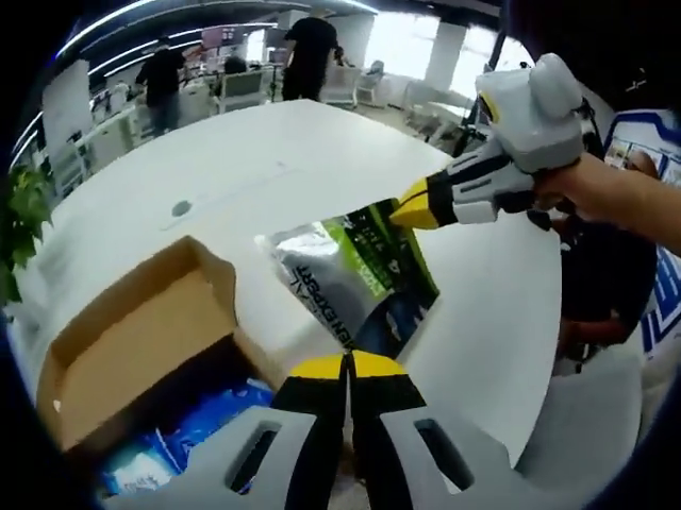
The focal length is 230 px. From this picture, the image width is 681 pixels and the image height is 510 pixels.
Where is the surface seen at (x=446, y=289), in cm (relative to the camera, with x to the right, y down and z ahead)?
(12.6, 4.7, 26.8)

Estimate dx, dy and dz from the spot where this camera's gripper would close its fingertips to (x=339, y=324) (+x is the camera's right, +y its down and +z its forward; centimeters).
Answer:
(-0.4, 0.4, 4.2)

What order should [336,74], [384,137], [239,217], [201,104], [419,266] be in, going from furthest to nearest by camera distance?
[336,74]
[201,104]
[384,137]
[239,217]
[419,266]

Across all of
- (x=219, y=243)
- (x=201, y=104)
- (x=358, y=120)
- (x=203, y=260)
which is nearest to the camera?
(x=203, y=260)

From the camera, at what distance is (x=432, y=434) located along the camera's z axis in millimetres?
47

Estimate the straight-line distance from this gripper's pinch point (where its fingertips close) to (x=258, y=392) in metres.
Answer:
0.08

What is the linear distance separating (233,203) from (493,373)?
434 mm

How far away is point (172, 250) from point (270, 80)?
12.798ft

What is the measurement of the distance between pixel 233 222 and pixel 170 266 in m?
0.12

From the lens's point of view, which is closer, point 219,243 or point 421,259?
point 421,259

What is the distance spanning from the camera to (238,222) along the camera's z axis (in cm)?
29.4

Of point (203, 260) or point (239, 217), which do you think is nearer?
point (203, 260)

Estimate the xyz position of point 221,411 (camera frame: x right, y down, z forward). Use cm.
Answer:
(-8.7, 10.9, 10.7)

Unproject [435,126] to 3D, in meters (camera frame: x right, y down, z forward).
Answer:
(0.891, -1.294, 1.918)

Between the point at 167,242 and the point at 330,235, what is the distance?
25.7cm

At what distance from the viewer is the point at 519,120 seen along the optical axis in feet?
0.28

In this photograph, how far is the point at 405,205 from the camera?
0.629ft

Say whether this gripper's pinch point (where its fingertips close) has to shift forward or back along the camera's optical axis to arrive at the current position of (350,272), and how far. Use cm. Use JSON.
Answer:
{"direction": "forward", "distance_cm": 5.5}

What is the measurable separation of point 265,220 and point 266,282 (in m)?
0.10

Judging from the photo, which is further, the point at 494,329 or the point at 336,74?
the point at 336,74

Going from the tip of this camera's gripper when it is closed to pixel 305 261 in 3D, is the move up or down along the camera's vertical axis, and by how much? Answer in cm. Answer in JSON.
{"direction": "up", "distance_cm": 4.4}

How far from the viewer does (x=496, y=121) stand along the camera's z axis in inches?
4.20

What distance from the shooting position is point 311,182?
1.251ft

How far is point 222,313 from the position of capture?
0.432 feet

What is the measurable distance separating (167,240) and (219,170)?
0.645ft

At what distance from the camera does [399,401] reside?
0.06 m

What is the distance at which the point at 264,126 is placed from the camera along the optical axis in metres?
0.56
